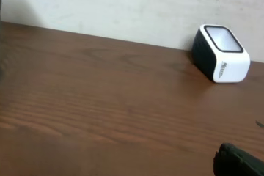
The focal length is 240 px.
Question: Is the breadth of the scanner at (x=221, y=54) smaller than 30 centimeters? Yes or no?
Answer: yes

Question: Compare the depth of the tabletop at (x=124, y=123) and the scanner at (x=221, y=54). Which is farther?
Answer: the scanner

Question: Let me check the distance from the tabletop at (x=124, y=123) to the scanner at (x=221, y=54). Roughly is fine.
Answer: 25 centimeters

